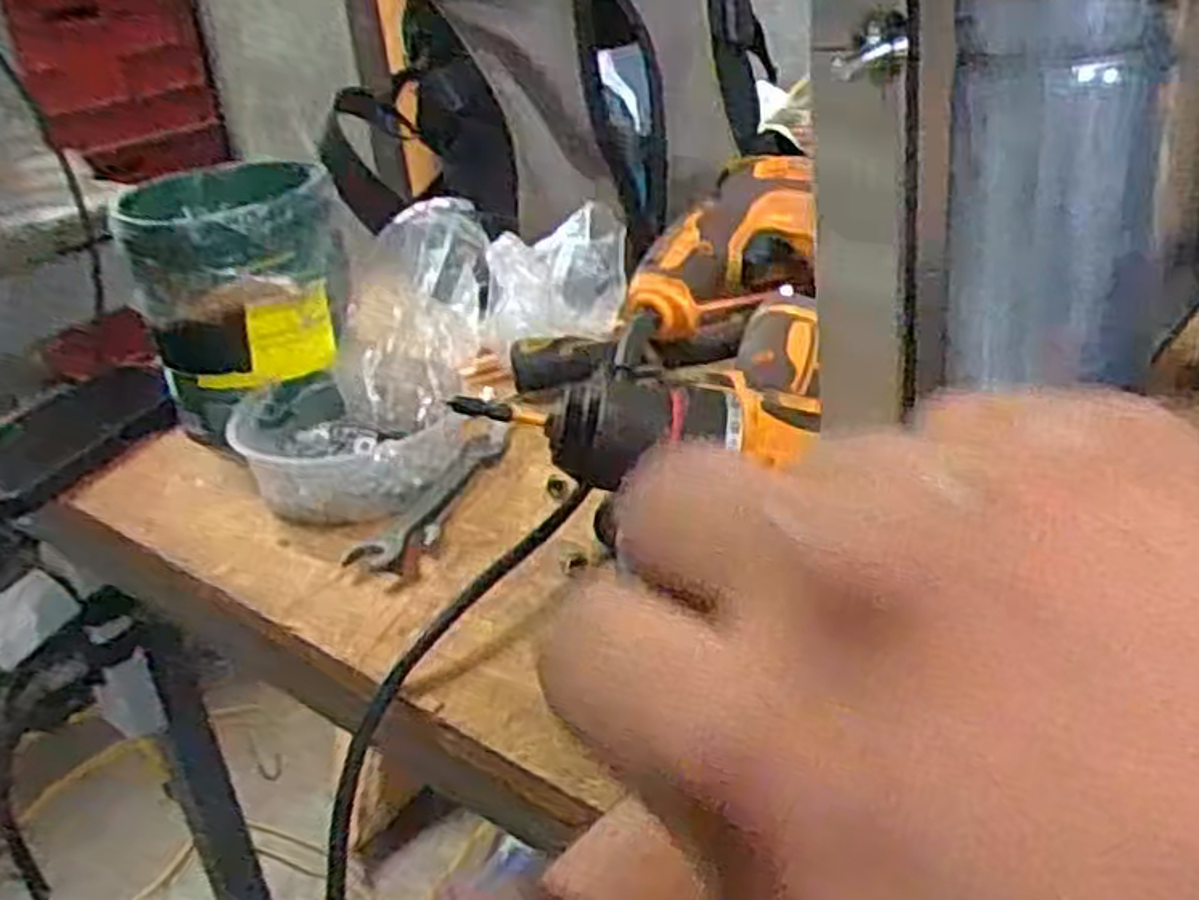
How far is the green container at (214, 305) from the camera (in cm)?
60.2
